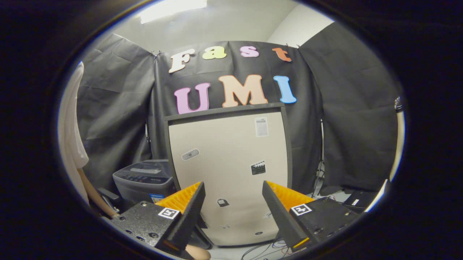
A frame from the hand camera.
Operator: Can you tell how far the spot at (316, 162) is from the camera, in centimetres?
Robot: 79.2 cm.
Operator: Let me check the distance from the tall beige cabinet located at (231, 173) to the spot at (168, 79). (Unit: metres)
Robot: 0.944 m.
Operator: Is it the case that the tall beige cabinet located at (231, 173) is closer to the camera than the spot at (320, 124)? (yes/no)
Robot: Yes.
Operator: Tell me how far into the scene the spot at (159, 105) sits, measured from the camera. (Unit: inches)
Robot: 28.9 in.
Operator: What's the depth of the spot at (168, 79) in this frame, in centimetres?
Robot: 74.8 cm.
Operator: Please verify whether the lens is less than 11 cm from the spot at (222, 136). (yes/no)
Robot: No.
